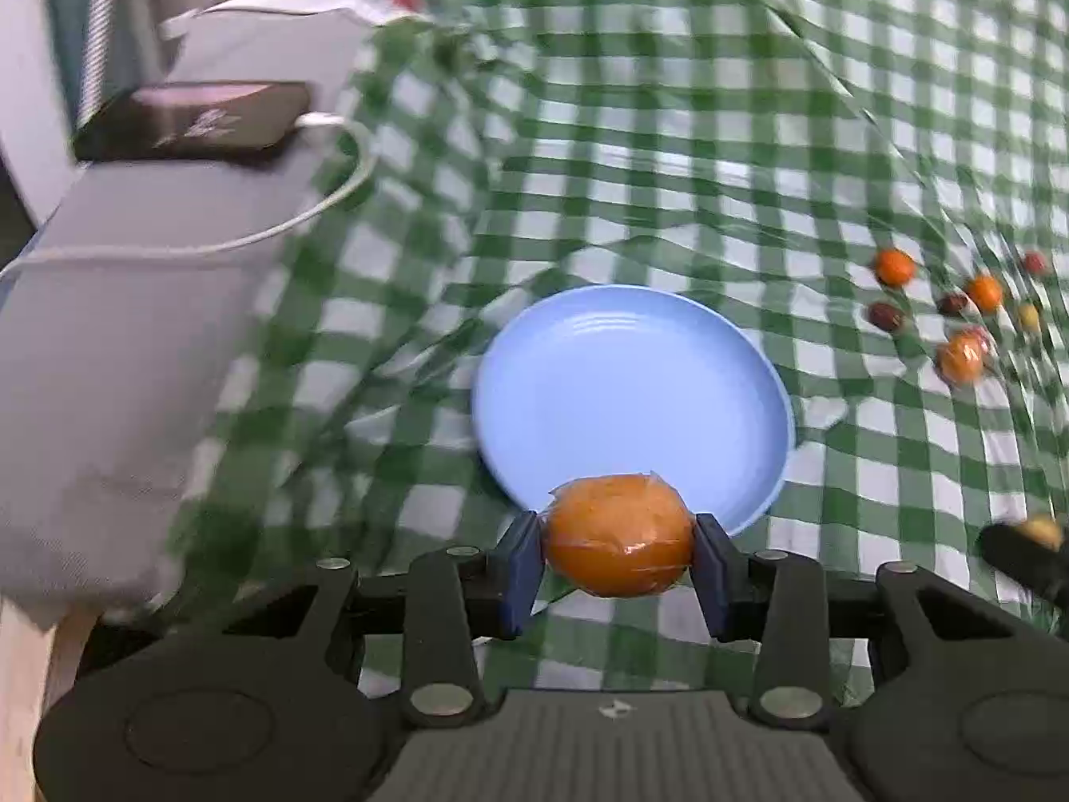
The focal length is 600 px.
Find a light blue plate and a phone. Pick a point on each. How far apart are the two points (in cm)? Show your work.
Light blue plate: pixel (599, 380), depth ≈ 38.9 cm
Phone: pixel (244, 121), depth ≈ 26.0 cm
Difference across the image ≈ 24.4 cm
Depth difference = 38.9 − 26.0 = 12.9 cm
Straight-line distance = √(difference across the image² + depth difference²) = √(24.4² + 12.9²) = 27.6 cm
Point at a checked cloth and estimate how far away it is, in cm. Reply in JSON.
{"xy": [719, 77], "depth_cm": 54.1}
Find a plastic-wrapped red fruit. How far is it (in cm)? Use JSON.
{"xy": [884, 315], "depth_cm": 46.3}
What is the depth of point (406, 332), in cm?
32.2
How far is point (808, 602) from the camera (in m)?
0.084
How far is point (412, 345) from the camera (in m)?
0.364
